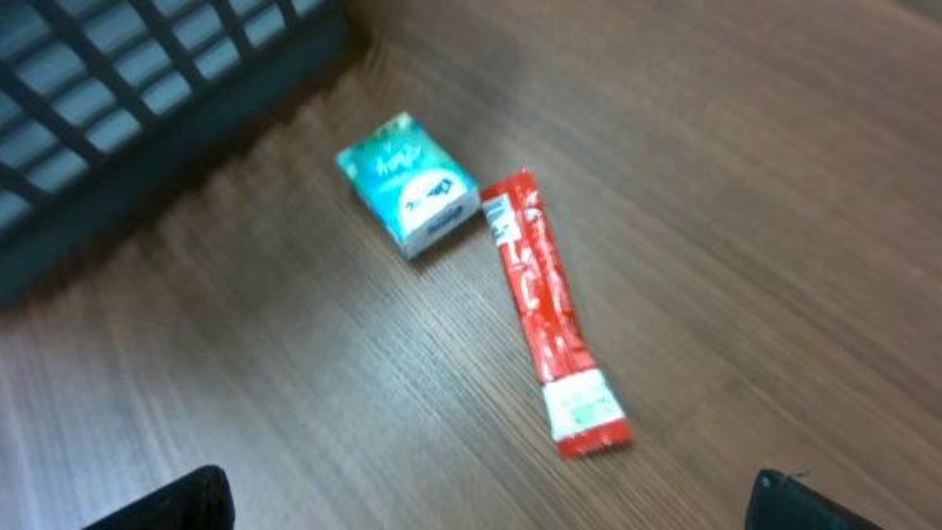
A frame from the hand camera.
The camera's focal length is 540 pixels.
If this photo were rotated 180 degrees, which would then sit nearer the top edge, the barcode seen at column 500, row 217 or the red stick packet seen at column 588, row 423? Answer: the red stick packet
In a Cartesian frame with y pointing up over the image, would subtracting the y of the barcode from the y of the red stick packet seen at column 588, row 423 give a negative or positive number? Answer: negative
